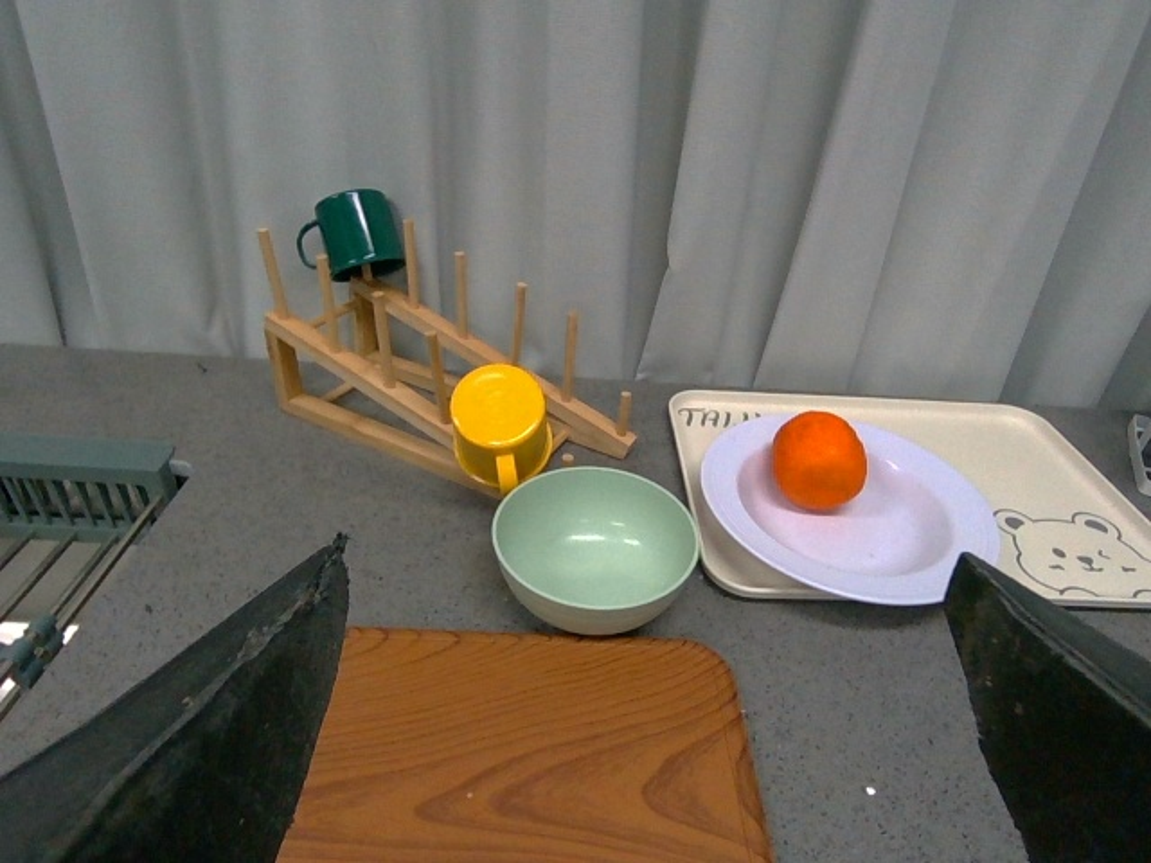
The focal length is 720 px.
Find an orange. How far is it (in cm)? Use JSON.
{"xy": [817, 450], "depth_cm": 55.7}
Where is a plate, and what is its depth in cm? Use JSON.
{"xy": [889, 549], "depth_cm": 55.7}
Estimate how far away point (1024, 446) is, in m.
0.71
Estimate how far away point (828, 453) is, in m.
0.55
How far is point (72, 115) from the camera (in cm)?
61.8
